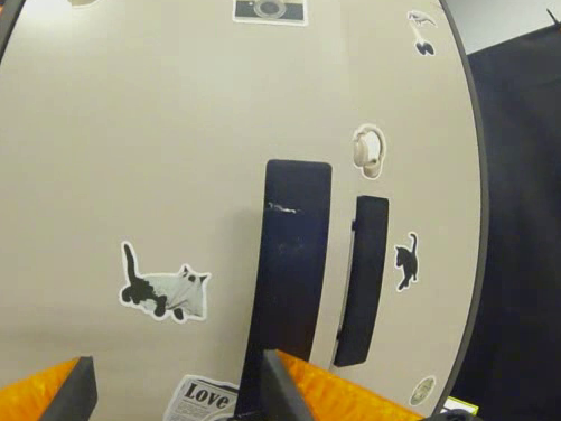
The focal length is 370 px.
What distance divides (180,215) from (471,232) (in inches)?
12.82

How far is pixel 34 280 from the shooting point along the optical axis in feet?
0.62

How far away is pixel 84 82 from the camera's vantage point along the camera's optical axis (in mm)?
212

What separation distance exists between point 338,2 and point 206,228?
0.29 metres

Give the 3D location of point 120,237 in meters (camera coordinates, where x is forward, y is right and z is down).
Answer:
(0.216, -0.103, 0.021)

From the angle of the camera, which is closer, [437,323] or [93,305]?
[93,305]

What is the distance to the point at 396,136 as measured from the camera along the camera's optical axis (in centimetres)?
32.2

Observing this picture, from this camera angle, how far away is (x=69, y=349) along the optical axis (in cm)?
19.7

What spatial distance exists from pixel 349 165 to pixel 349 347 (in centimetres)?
16.1

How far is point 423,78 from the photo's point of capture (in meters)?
0.35

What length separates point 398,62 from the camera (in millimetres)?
337

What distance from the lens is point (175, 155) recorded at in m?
0.23

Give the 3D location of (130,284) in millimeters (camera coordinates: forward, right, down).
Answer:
(217, -97, 57)

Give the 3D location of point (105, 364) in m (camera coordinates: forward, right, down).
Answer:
(0.207, -0.113, 0.125)

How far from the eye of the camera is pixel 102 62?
21.8cm

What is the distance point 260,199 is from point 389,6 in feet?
1.05

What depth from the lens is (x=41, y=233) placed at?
0.20 metres

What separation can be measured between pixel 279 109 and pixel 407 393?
362mm

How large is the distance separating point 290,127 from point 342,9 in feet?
0.58

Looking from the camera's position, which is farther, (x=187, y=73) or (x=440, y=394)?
(x=440, y=394)

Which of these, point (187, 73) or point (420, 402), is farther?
point (420, 402)
